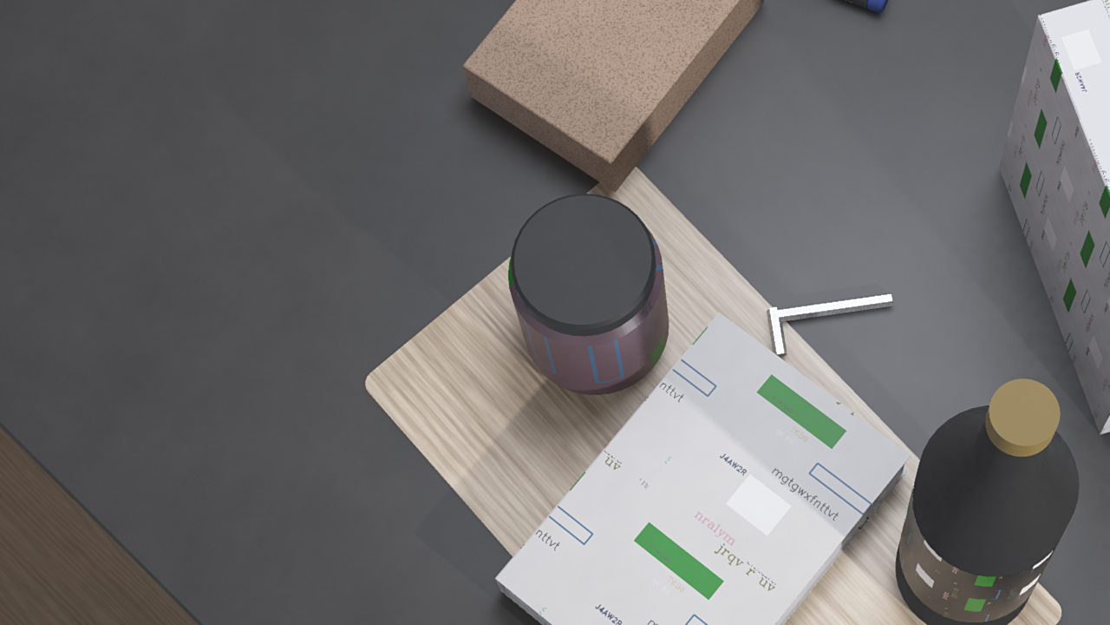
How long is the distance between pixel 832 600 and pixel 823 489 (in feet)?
0.211

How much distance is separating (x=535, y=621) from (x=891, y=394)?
0.784ft

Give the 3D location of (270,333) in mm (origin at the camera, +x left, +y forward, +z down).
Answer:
(167, 1343, 12)

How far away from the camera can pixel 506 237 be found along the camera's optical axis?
1350mm

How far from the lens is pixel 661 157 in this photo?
1.359 m

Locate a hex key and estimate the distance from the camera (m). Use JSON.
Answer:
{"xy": [818, 311], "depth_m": 1.311}

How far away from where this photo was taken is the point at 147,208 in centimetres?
137.6

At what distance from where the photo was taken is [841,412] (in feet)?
4.142

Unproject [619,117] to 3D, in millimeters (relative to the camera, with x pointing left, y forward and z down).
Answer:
(-37, 1320, -112)

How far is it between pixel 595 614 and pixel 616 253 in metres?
0.196

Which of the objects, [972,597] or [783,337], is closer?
[972,597]

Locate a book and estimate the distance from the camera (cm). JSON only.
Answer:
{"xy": [709, 499], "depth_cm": 125.2}

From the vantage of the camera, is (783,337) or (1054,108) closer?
(1054,108)

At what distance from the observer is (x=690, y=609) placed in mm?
1233

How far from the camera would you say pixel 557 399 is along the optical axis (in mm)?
1314

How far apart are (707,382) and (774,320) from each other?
0.065 meters

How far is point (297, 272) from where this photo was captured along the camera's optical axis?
4.443 feet

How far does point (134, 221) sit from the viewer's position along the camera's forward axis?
1.374 m

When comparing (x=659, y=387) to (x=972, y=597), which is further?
(x=659, y=387)
